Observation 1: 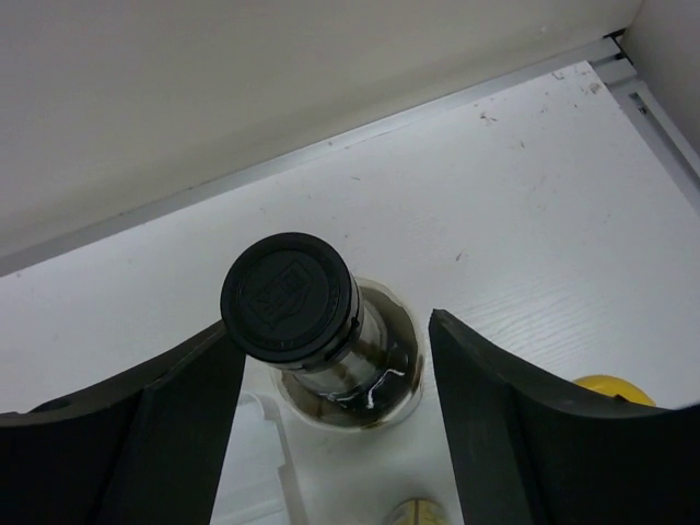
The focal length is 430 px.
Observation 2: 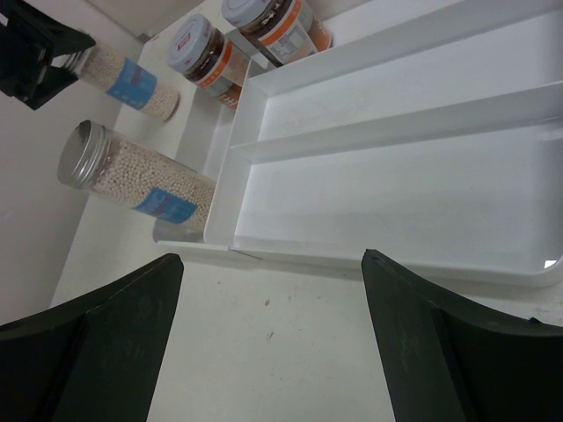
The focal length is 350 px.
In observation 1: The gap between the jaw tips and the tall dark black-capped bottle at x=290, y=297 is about 5.7 cm.
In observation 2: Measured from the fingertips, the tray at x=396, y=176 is 14.4 cm away.
